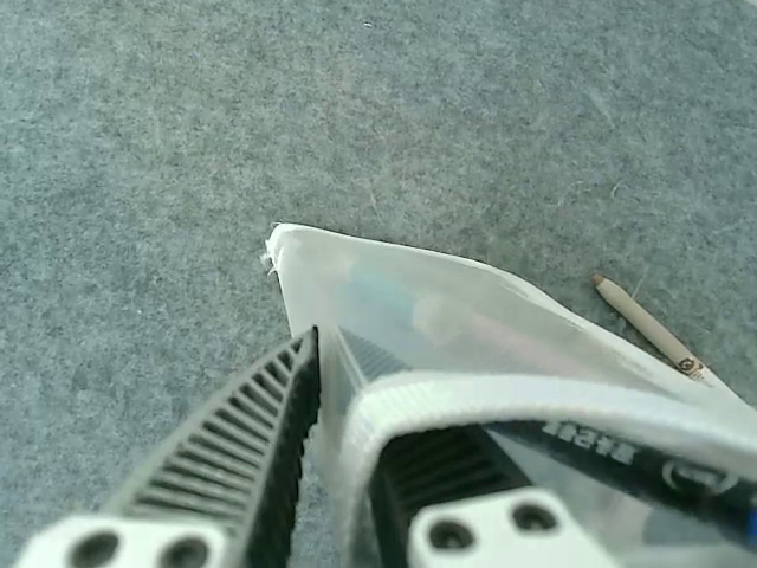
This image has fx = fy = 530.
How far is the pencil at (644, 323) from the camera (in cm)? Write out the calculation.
True span ≈ 8.5 cm
Endpoints: (594, 276), (712, 386)
Span in the image = √((712 − 594)² + (386 − 276)²) = 161 px
Depth = focal length × true span ÷ span in the image = 530 × 8.5 ÷ 161 = 28.0 cm
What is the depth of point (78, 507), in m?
0.245
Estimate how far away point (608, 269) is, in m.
0.292
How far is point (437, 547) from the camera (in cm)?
7.2
